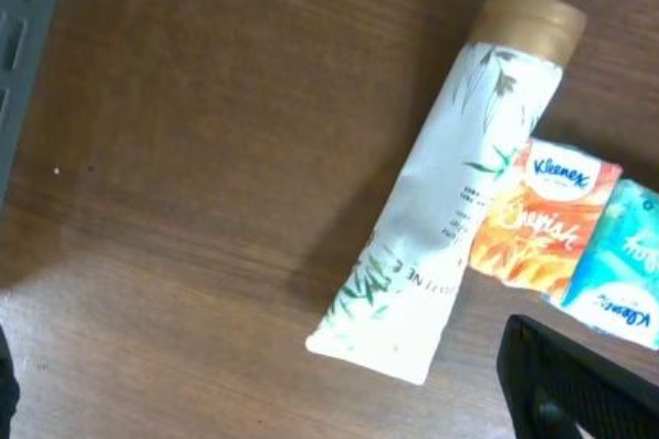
**Give the lateral move that would center the gripper on the tube at (384, 321). Measure in cm.**
right: 6.7 centimetres

**What is the forward (approach-axis) distance from the jaw tips to the tube at (384, 321) (cm)?**
13.0 centimetres

**Determine how far the end effector tips are from the teal pack at (656, 237). Measure in cm.**
25.0 centimetres

